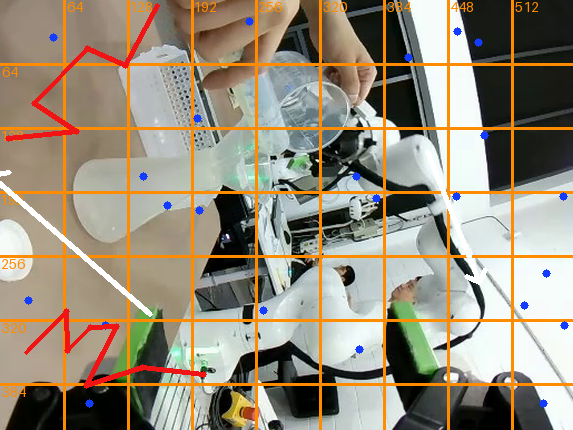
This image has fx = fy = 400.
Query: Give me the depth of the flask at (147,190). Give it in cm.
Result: 42
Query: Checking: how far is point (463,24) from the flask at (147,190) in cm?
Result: 483
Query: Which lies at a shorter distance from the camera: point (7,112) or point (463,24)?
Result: point (7,112)
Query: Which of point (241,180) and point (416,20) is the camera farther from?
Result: point (416,20)
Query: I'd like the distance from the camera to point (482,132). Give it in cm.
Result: 451
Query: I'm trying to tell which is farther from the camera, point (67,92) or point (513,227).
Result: point (513,227)
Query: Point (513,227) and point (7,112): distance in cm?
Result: 514
